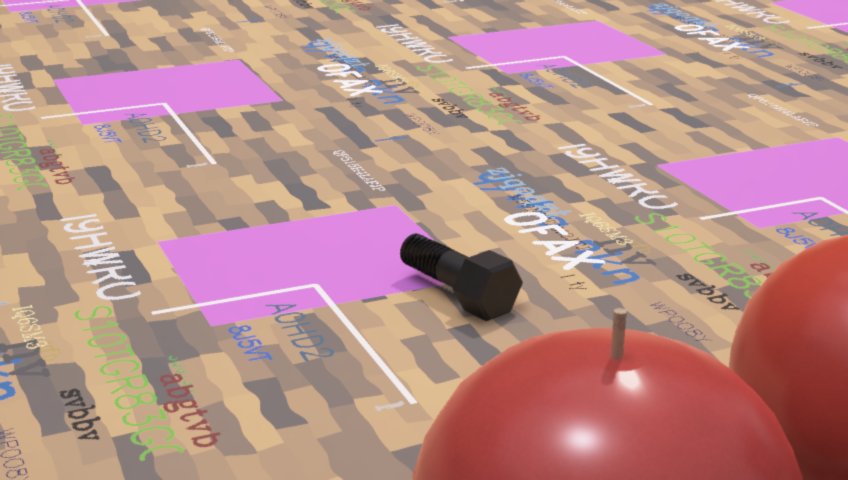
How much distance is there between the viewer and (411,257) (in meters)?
0.480

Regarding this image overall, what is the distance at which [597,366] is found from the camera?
27.5 cm

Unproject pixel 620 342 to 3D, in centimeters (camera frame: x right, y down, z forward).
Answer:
(3.8, 2.0, 27.6)

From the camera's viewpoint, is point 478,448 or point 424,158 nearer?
point 478,448

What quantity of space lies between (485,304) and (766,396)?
0.441ft

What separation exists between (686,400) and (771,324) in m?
0.077

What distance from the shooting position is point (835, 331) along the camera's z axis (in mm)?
323

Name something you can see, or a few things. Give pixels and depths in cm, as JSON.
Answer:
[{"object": "bolt", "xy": [469, 278], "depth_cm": 45.4}]

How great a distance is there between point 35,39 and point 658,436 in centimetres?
57.3

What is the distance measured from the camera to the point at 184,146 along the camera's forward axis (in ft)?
1.986

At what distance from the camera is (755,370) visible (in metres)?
0.338

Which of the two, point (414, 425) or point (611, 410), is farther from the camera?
point (414, 425)

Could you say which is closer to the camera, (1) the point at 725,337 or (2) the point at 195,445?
(2) the point at 195,445

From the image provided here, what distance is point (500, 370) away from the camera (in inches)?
11.19

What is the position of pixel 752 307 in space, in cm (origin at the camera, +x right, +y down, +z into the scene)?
(8.1, 1.7, 35.0)

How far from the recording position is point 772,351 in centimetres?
33.3

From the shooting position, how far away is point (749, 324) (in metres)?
0.346

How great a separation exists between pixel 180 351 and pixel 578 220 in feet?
0.563
